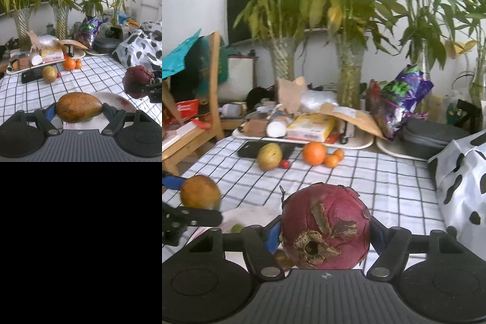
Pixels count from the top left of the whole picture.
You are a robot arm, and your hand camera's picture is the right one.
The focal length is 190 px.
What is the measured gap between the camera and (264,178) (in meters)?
0.378

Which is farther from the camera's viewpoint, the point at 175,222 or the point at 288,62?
the point at 288,62

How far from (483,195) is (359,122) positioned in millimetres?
324

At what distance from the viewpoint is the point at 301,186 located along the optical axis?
0.354 m

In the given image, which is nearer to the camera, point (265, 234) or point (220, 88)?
point (265, 234)

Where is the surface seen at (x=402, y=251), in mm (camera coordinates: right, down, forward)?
(33, 37, 67)

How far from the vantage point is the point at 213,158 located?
0.445 metres

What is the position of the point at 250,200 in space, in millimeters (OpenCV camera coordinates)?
(-137, 70, 325)

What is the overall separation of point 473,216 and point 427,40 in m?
0.490

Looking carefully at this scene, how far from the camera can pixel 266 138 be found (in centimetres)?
49.2

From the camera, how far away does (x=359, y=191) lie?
0.340 metres

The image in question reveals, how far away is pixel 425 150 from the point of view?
0.376 m

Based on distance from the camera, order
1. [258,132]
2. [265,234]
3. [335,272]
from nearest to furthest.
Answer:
[335,272] < [265,234] < [258,132]

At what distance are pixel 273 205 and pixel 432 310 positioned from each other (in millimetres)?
309

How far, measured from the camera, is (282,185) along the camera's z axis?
360 millimetres

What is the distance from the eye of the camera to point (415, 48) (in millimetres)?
441

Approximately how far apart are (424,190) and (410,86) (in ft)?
0.877
